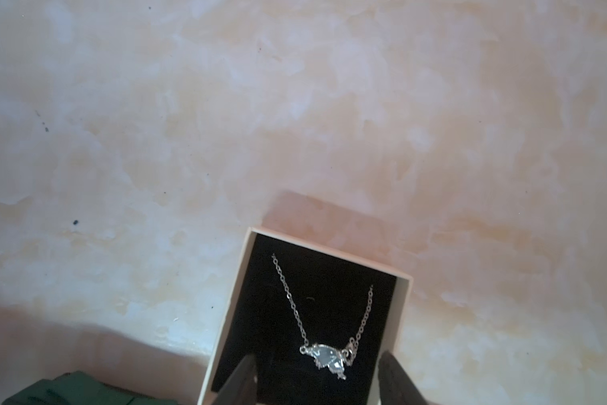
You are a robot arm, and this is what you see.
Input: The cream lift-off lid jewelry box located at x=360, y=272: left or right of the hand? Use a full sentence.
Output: The side of the gripper that the cream lift-off lid jewelry box is on is the right.
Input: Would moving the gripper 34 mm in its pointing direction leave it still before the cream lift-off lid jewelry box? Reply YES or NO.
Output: YES.
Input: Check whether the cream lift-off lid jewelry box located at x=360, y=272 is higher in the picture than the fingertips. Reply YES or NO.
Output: YES.
